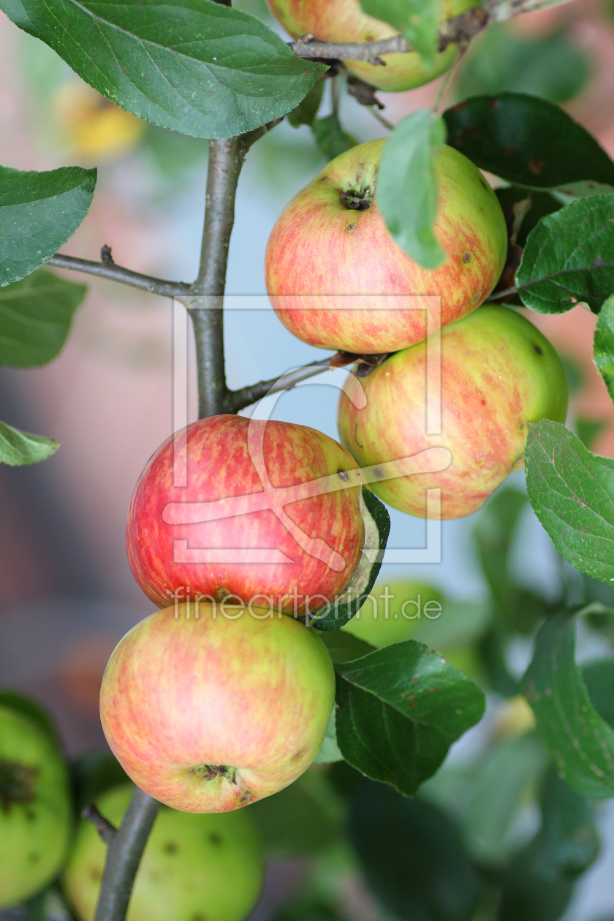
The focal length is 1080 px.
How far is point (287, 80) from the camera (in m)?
0.306
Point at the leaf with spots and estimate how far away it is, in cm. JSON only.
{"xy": [401, 712], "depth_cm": 34.2}
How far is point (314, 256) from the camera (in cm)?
33.1
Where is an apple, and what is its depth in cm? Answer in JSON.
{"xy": [373, 259], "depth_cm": 32.2}
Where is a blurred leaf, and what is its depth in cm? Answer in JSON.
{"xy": [412, 186], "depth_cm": 25.6}
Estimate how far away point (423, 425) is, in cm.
34.6
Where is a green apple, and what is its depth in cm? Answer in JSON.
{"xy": [216, 704], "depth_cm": 29.7}
